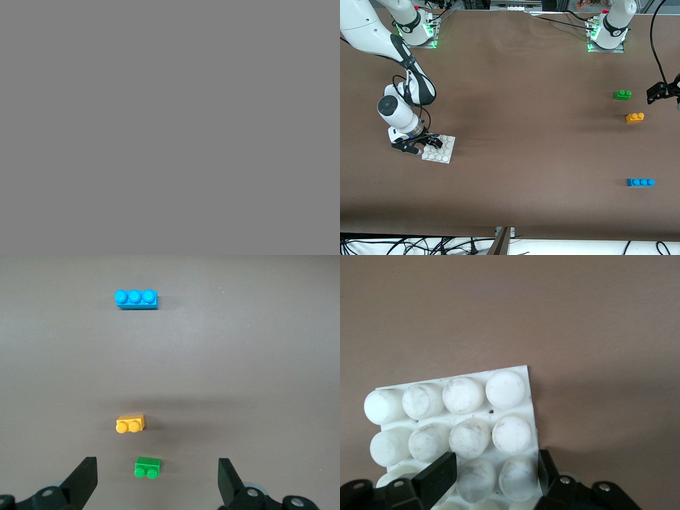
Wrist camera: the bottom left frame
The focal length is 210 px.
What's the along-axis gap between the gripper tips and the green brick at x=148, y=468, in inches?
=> About 13.5 inches.
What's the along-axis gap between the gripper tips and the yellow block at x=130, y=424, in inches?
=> About 12.8 inches.
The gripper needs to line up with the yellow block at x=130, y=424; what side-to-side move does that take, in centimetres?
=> Left: 8.9 centimetres.
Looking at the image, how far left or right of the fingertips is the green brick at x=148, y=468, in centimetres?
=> Left: 5.1 centimetres.
